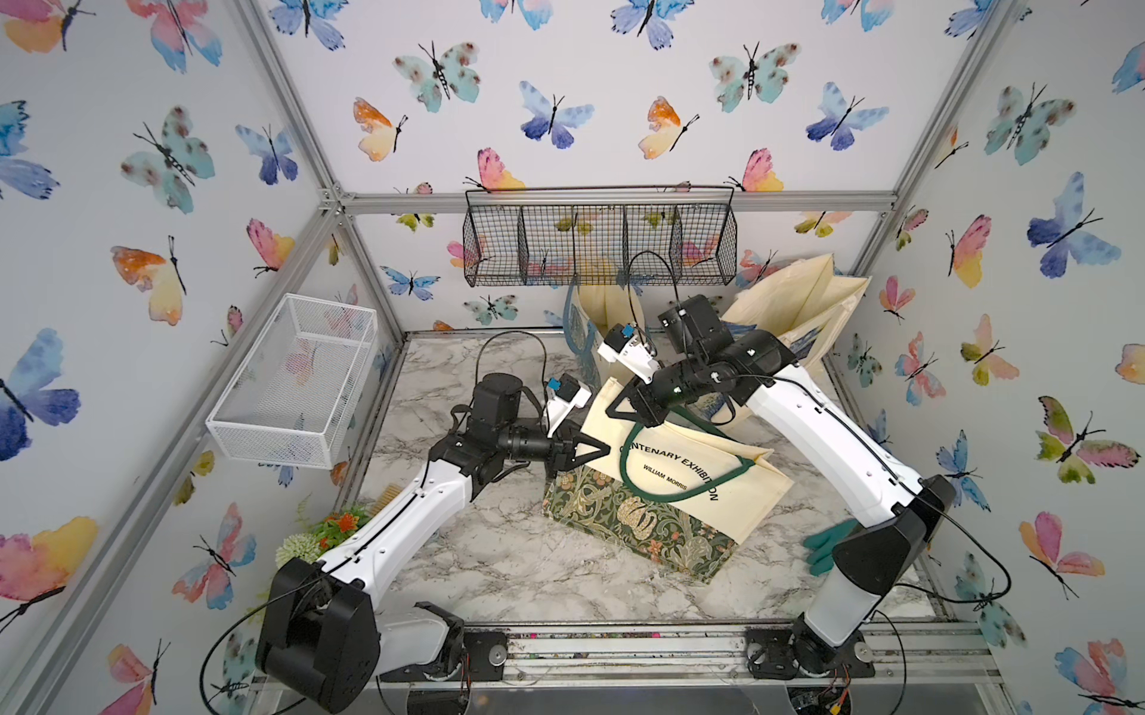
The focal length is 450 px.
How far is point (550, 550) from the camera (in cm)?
87.0
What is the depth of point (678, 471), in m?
0.73
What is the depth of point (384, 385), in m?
1.19
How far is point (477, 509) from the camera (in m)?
0.92
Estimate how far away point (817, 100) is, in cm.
83.4
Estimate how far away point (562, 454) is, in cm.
65.1
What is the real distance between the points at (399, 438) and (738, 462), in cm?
75.0
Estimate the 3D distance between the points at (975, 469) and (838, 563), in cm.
48.0
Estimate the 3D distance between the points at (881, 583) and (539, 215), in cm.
85.3
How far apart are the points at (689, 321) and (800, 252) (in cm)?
65.3
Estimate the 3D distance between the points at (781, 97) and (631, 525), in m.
0.82
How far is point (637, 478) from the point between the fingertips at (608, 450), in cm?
7.9
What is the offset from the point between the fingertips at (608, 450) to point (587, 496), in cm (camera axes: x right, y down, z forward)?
-3.4, 7.5, 0.6
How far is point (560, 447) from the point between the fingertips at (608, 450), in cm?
10.3
